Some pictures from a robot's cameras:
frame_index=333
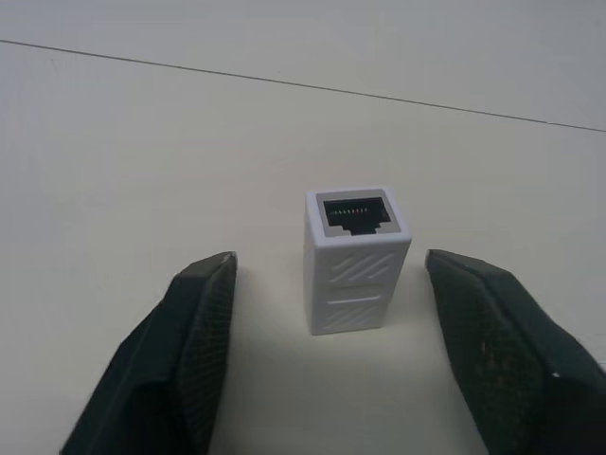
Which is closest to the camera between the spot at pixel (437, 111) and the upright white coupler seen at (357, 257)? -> The upright white coupler seen at (357, 257).
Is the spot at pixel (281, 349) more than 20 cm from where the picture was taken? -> No.
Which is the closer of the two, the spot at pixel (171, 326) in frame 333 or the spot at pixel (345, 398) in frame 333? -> The spot at pixel (171, 326) in frame 333.
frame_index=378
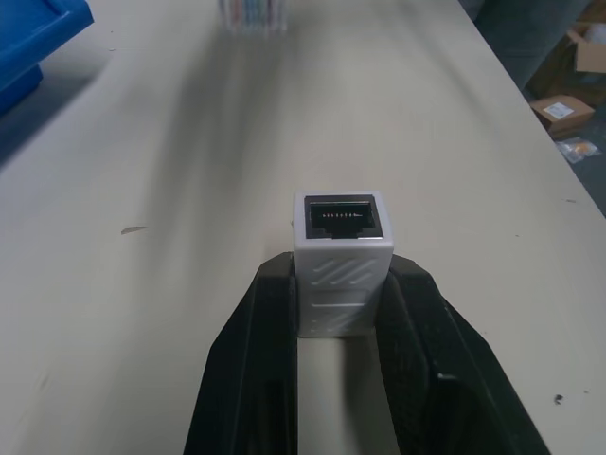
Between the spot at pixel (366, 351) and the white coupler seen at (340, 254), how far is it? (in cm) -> 3.3 cm.
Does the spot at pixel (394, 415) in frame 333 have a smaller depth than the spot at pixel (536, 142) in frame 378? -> Yes.
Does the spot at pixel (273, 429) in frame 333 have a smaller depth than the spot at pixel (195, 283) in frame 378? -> Yes.
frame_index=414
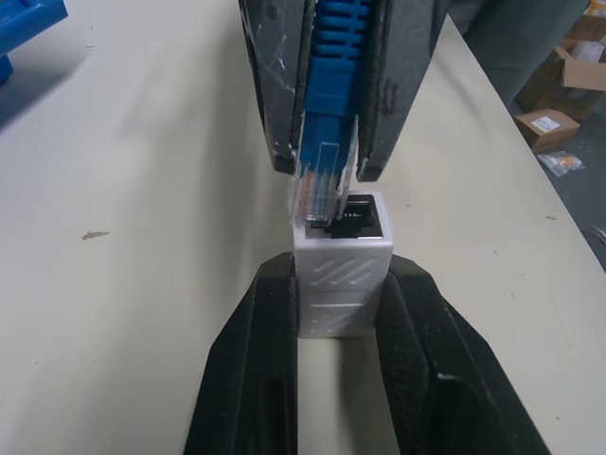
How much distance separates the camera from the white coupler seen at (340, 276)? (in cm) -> 8.0 cm.
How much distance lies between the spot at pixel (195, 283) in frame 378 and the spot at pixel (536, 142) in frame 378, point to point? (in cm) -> 15.5 cm.
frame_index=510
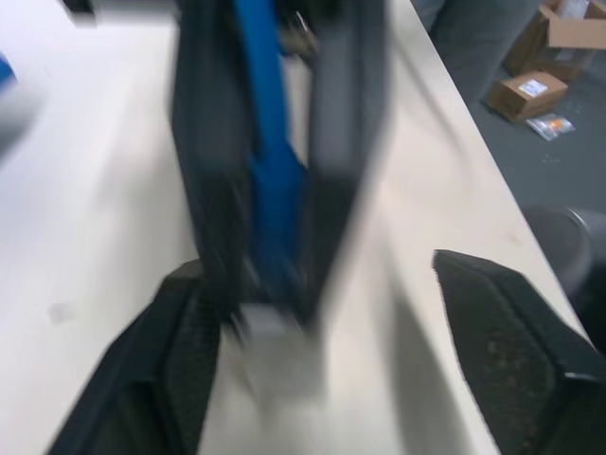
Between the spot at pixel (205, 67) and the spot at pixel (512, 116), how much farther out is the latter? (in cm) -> 99.8 cm.
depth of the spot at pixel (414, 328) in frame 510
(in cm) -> 11.7 cm.
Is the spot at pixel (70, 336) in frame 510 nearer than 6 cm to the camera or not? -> No.
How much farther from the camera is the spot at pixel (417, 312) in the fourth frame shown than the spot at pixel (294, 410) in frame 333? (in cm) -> 3.7 cm.
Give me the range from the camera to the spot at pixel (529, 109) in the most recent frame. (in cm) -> 105.5 cm.
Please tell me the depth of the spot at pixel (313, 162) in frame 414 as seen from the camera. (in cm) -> 7.0 cm.
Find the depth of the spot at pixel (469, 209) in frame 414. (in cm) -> 13.7 cm.
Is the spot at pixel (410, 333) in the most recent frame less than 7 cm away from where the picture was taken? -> No.
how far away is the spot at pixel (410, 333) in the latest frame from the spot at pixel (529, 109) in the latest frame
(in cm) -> 118.3 cm.
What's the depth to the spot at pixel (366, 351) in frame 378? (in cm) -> 9.6 cm.
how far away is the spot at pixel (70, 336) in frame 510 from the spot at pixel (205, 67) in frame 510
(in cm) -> 9.3 cm.
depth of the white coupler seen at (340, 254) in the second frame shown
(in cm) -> 7.7 cm.
